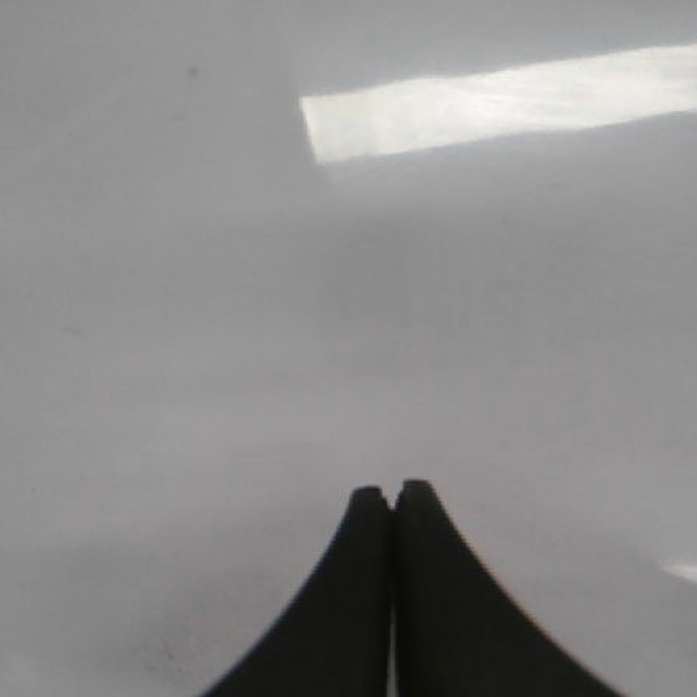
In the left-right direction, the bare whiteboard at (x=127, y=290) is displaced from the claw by 0.064 metres to the left.
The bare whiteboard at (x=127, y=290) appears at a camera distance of 0.184 metres.
